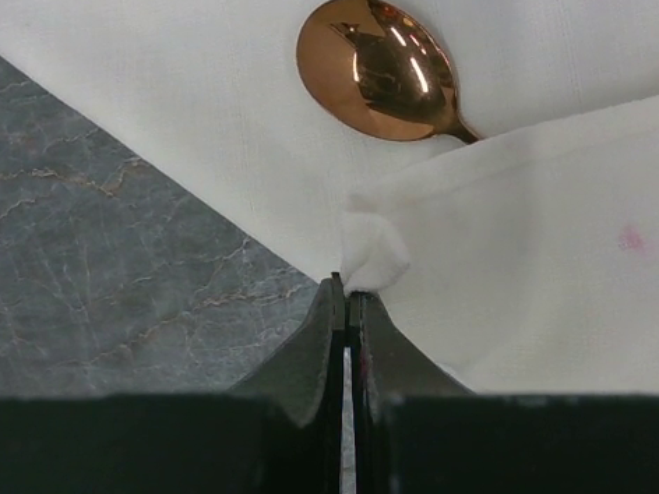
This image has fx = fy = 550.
<question>What depth does the camera see the off-white napkin at column 619, row 247 at? I need it in centimetres. Number only.</question>
<answer>16.8</answer>
<question>The spoon at column 370, row 63 less wide than 6.9 cm?</question>
<answer>yes</answer>
<question>Guess the length of the spoon at column 370, row 63. I need it in centimetres. Number only.</question>
<answer>5.4</answer>
